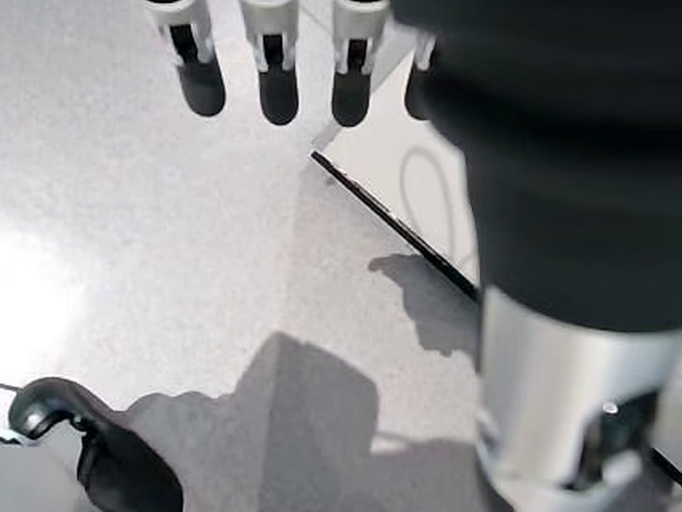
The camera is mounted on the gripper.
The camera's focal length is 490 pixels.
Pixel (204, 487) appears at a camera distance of 0.46 m.
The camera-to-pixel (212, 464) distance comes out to 0.47 m.
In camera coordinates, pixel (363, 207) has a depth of 0.59 m.
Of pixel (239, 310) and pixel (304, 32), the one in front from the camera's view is pixel (239, 310).
